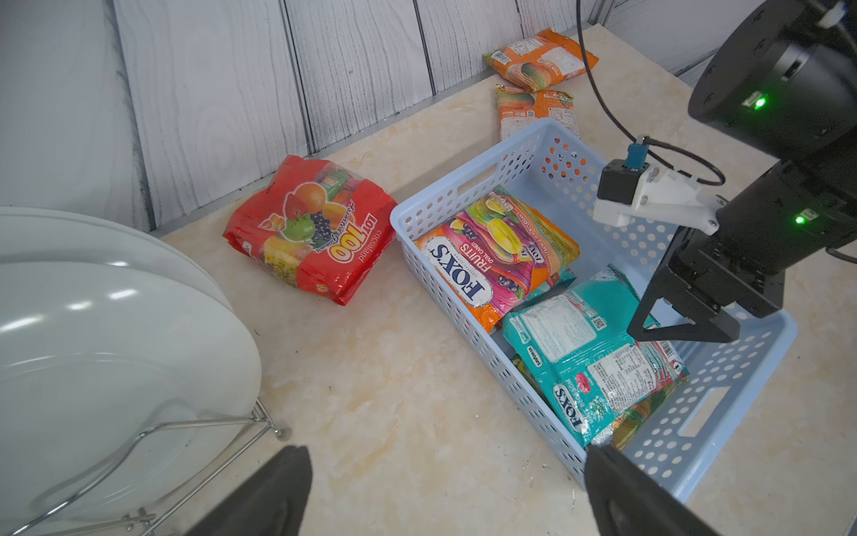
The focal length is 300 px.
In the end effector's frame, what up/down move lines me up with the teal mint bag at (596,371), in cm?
down by 10.4
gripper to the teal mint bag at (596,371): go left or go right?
right
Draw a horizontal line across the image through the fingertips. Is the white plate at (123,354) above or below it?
above
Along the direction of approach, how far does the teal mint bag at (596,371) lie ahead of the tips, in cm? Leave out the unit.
14.8
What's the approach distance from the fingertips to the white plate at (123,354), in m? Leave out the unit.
0.073
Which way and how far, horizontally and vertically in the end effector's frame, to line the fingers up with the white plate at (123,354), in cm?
left by 18.0, then down by 2.4
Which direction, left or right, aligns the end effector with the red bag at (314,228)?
left
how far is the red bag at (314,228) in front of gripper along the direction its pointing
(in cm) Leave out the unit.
26.1
